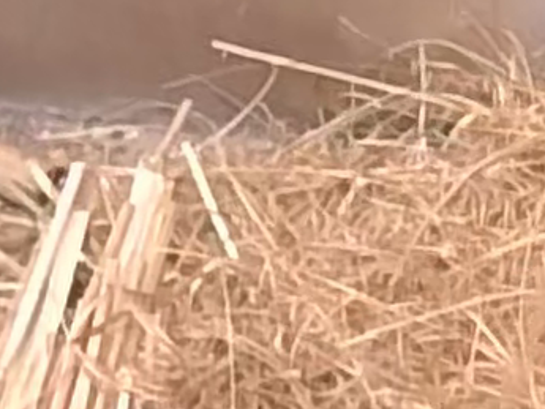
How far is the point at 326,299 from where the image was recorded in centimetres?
90.8

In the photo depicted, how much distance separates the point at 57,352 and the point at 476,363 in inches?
15.17

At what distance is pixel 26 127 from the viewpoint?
127.4 centimetres

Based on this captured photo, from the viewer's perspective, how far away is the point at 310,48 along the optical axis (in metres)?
1.067

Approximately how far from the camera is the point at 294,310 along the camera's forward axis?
0.908 metres

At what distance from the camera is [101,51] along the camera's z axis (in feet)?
3.856

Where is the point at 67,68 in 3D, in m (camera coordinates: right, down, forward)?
(-0.222, -0.148, 1.208)

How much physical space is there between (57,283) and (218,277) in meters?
0.158

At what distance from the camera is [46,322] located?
1.003 meters

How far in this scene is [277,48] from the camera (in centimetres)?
108.7

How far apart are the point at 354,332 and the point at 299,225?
157 mm

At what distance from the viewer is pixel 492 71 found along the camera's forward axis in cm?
99.7

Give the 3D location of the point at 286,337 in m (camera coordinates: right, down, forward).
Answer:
(0.013, 0.113, 0.913)

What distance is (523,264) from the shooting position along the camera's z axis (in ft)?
2.777

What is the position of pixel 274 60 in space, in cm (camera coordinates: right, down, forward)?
(0.3, -13.7, 103.3)
